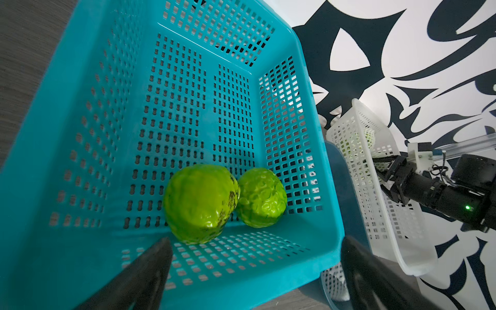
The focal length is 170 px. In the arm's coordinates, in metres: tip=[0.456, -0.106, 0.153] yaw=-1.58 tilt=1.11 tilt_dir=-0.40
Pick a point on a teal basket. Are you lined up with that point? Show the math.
Teal basket: pixel (176, 84)
Where the gripper would land if lowered straight down: (194, 249)
Offset right in the image ≈ -0.045 m
Offset up in the image ≈ 0.195 m
Image right, in the arm's axes = (cos(yaw), sin(yaw)) = (cos(-1.58), sin(-1.58)) = (-0.009, -1.000)
Image up, in the arm's axes = (-sin(yaw), cos(yaw)) = (1.000, -0.009)
Move = offset right · image right + offset up · image up = -0.045 · (-0.009, -1.000) + 0.195 · (1.000, -0.009) = (0.195, 0.043) m
New position = tip + move = (0.456, -0.106) + (0.195, 0.043) = (0.651, -0.063) m
Distance to move = √(0.195² + 0.043²) = 0.200 m
Lined up (within 0.02 m)? 0.200 ≥ 0.02, so no
